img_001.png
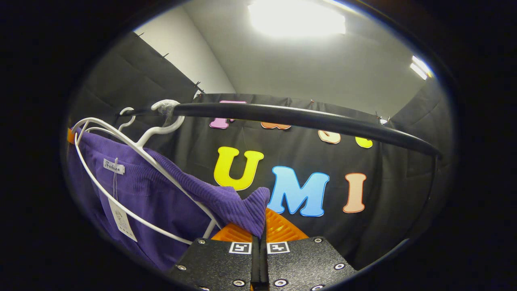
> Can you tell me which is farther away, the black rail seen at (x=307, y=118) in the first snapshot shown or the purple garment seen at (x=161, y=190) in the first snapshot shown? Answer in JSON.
{"estimate": "purple garment"}
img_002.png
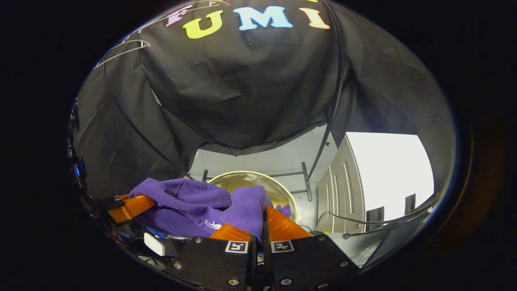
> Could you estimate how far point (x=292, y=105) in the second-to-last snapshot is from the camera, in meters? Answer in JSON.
{"estimate_m": 0.988}
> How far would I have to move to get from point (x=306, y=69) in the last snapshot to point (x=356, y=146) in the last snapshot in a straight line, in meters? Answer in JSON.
{"estimate_m": 0.655}
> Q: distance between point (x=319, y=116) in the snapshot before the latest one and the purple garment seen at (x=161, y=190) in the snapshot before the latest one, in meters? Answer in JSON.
{"estimate_m": 0.223}
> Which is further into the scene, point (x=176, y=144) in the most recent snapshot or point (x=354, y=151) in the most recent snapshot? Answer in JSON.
{"estimate": "point (x=176, y=144) in the most recent snapshot"}
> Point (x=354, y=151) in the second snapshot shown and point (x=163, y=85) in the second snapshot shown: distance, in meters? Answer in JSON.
{"estimate_m": 1.139}
